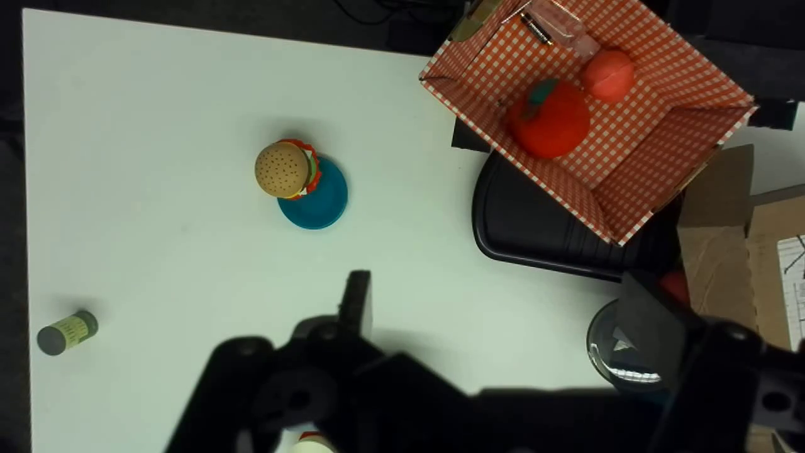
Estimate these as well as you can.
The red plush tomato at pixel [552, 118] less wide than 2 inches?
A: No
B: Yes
A
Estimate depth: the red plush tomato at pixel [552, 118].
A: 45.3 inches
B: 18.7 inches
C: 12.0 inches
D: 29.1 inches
B
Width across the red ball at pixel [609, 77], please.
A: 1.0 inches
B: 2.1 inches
B
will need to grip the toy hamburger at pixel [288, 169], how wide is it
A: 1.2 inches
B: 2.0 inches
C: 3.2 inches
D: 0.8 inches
C
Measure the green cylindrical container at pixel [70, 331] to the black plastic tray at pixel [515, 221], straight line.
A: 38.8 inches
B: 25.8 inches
B
